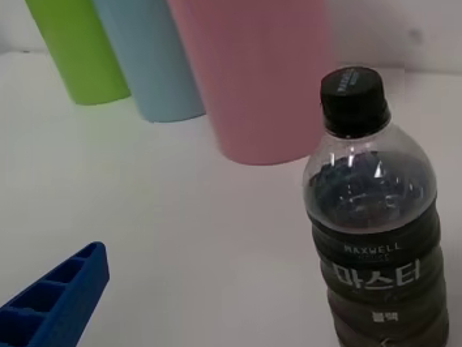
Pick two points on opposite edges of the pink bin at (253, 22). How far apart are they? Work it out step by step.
True span ≈ 13.7 cm
Edge pixels: (189, 58), (327, 24)
Apparent span = sqrt((327 - 189)^2 + (58 - 24)^2) = 142 px
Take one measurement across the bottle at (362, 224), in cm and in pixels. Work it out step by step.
True span ≈ 6.3 cm
Edge pixels: (312, 229), (437, 217)
Apparent span = sqrt((437 - 312)^2 + (229 - 217)^2) = 126 px
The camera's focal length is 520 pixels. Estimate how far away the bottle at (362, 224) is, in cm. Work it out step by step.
Distance = focal length * true span / apparent span = 520 * 6.3 / 126 = 26.0 cm
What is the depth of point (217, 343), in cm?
34.3
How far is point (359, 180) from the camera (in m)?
0.241
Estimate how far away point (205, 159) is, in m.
0.559
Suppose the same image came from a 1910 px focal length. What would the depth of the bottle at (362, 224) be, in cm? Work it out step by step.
Distance = focal length * true span / apparent span = 1910 * 6.3 / 126 = 95.5 cm
